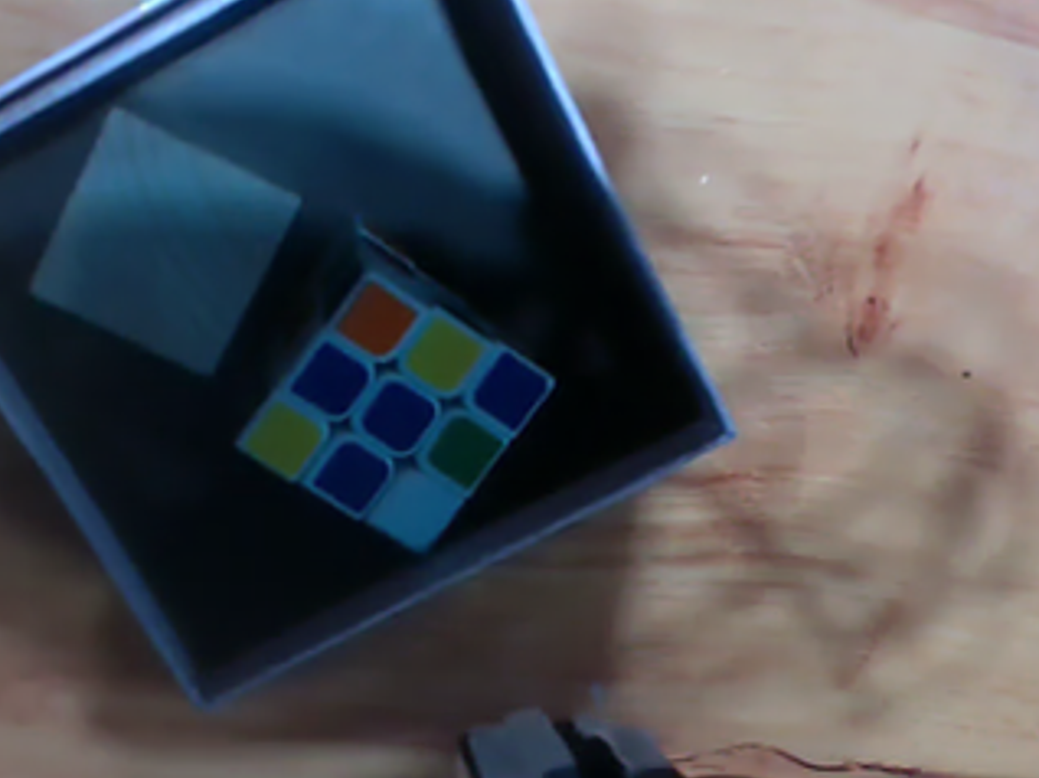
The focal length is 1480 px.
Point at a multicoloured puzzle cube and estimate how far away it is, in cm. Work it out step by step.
Pixel: (406, 397)
Edge pixels: (330, 503), (464, 321)
Size in the image = √((464 − 330)² + (503 − 321)²) = 226 px
Physical size ≈ 5.4 cm
Depth = focal length × physical size ÷ size in the image = 1480 × 5.4 ÷ 226 = 35.4 cm
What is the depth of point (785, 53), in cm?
39.7
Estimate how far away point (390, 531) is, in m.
0.360
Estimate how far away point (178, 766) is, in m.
0.453
